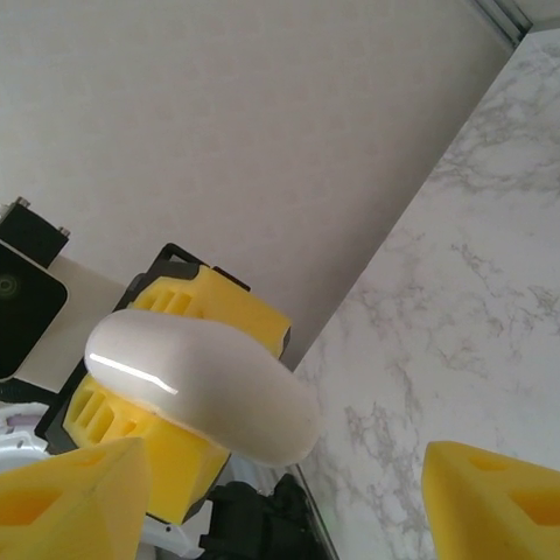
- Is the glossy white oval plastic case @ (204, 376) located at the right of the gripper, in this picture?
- No
